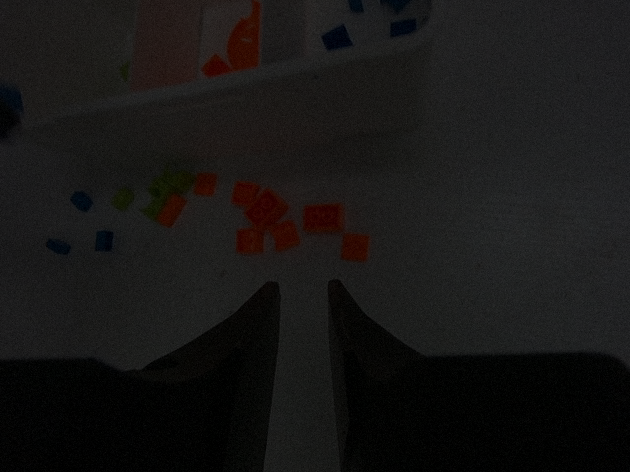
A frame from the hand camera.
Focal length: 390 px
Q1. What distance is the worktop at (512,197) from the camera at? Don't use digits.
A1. eight inches

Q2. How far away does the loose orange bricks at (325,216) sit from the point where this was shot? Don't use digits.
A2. nine inches

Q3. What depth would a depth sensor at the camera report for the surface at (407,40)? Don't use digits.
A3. six inches

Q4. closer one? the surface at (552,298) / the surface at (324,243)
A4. the surface at (552,298)

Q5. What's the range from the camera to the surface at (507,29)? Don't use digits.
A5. nine inches

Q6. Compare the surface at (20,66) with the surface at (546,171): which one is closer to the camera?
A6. the surface at (546,171)

